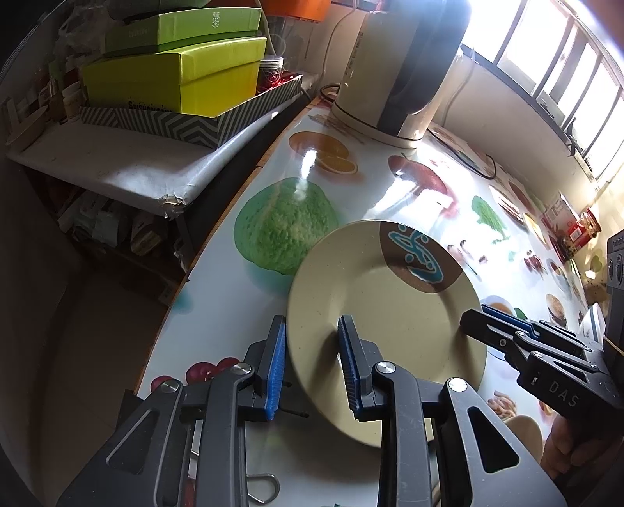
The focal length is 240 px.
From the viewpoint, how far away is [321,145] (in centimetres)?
23.5

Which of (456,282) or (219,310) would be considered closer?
(219,310)

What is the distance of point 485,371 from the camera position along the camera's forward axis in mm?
141

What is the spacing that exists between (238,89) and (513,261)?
409 millimetres

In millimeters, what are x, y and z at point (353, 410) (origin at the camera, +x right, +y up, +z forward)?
(15, -50, 69)

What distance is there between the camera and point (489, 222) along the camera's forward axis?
250mm

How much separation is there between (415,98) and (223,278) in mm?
233

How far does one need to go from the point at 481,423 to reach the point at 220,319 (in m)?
0.132

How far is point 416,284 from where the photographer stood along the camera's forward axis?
154mm

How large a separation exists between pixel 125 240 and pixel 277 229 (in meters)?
0.437

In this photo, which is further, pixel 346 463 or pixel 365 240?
pixel 365 240

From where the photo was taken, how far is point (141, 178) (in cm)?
17.0

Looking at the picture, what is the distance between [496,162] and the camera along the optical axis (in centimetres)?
45.2

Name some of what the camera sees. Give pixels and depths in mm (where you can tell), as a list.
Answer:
- striped tray (187, 125): 186 mm
- wire binder clip (265, 488)

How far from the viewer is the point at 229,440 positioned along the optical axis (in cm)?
4.7

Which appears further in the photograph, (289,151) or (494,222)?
(494,222)

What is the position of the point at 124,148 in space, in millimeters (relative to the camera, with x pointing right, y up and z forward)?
(-210, 128, 187)

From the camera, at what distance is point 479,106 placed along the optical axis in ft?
1.213
